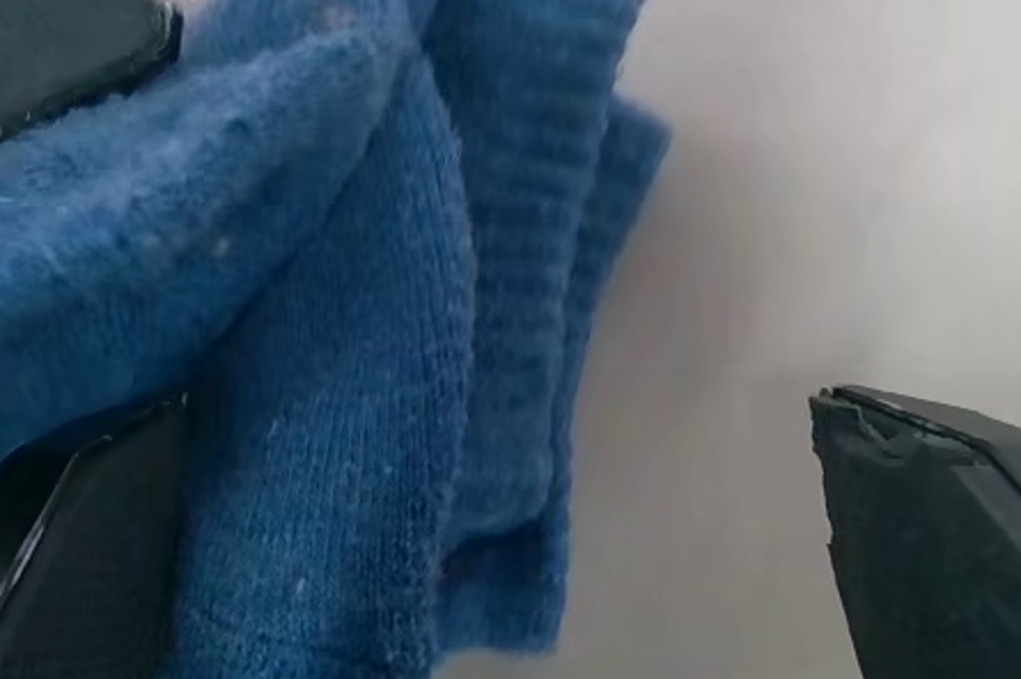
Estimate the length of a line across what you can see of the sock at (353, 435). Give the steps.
Physical span ≈ 7.6 cm
Edges: (100, 105), (517, 650)
Span in the image = √((517 − 100)² + (650 − 105)²) = 686 px
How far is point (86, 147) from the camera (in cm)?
8.5
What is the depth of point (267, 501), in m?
0.089
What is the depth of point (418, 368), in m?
0.089
